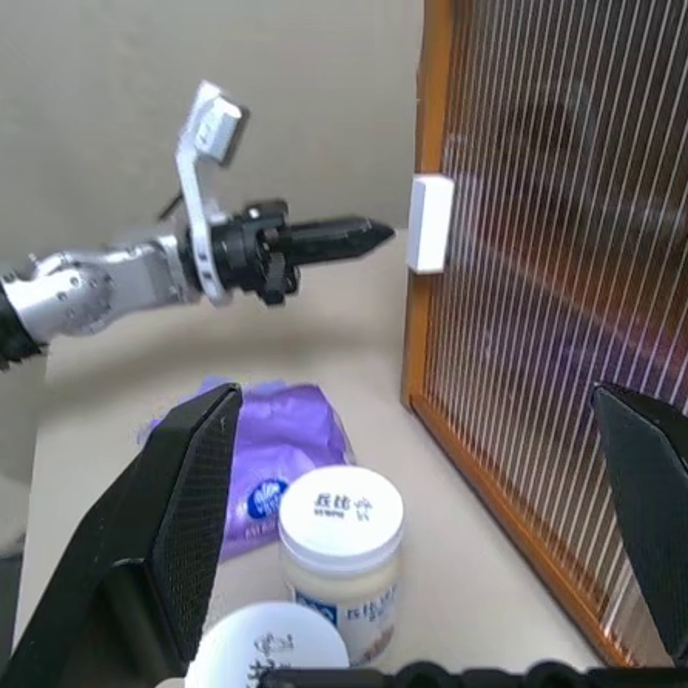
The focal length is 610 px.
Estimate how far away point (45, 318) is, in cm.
37.6
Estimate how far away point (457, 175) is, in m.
0.353
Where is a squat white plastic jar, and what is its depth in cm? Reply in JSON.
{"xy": [338, 509], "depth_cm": 25.3}
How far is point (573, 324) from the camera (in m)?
0.284
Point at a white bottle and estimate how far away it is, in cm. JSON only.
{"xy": [263, 636], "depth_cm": 20.1}
